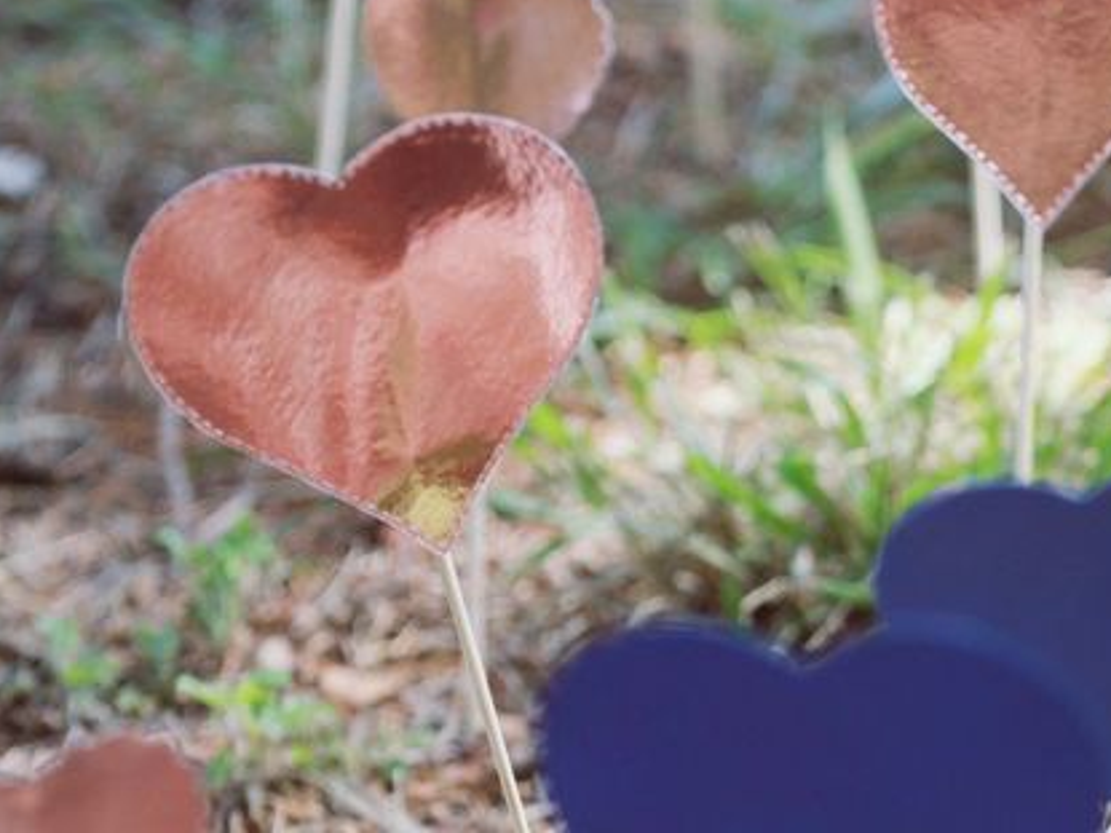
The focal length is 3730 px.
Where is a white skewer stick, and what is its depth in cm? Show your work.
Pixel: (1029, 346)
Opposite edges: (1023, 483), (1032, 223)
Span in pixels = sqrt((1032 - 1023)**2 + (483 - 223)**2) = 260 px
Actual span ~ 6.7 cm
Depth = focal length * actual span / span in pixels = 3730 * 6.7 / 260 = 96.1 cm
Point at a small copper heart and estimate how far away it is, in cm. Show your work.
Pixel: (376, 309)
Opposite edges: (140, 357), (601, 261)
Span in pixels = sqrt((601 - 140)**2 + (357 - 261)**2) = 471 px
Actual span ~ 11.0 cm
Depth = focal length * actual span / span in pixels = 3730 * 11.0 / 471 = 87.1 cm
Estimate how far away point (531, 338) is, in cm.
87.4
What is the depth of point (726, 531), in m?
1.194
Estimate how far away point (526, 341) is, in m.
0.874
